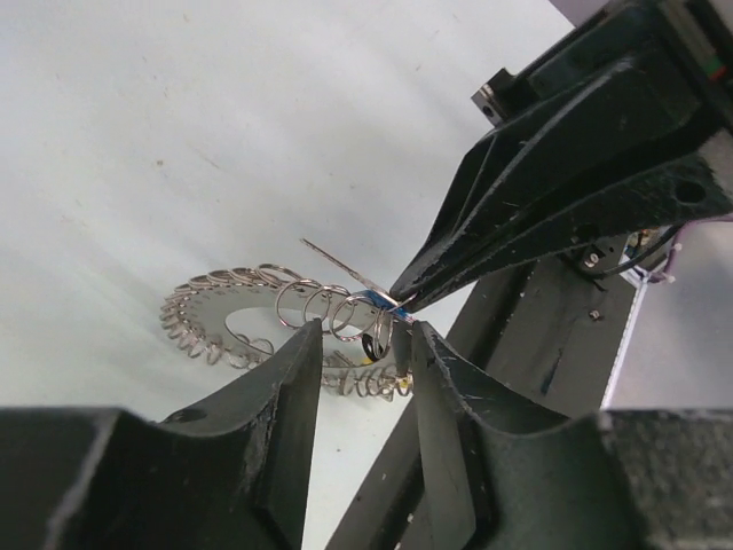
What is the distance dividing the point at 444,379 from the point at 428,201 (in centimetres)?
31.9

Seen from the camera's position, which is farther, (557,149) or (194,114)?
(194,114)

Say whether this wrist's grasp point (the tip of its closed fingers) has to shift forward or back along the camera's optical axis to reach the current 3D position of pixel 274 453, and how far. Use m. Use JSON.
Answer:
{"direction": "back", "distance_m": 0.073}

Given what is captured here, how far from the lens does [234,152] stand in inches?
13.31

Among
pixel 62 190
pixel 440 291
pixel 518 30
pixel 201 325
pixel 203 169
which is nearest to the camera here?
pixel 440 291

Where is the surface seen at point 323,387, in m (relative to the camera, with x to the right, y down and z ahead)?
(-0.033, 0.076, 0.311)

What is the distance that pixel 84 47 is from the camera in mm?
316

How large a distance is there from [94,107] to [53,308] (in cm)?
14.4

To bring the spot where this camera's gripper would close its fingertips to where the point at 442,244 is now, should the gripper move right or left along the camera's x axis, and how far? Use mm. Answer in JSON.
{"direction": "right", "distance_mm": 31}

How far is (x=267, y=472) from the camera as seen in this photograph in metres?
0.072

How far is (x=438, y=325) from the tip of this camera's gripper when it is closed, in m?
0.224

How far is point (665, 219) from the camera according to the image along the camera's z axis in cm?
13.7

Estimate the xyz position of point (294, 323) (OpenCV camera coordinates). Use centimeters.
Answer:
(-5.3, 3.2, 31.4)

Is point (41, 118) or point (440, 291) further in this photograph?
point (41, 118)

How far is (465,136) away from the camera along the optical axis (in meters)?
0.442

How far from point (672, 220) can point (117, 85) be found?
35.0 centimetres

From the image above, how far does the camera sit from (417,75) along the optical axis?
1.448ft

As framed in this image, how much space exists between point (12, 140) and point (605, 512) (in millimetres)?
362

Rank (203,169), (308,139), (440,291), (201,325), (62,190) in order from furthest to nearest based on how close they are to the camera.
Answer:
(308,139), (203,169), (62,190), (201,325), (440,291)

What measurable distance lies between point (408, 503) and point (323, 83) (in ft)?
1.133

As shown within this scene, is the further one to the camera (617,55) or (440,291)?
(440,291)

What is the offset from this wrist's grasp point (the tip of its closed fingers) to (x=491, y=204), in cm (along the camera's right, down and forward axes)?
(4.5, -4.4, 0.9)

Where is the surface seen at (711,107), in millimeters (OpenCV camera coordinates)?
(88, -44, 115)

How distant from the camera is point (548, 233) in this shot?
0.513 ft

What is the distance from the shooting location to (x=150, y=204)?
30.2 centimetres

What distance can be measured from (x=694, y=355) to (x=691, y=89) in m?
0.469

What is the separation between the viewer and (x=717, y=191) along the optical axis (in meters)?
0.124
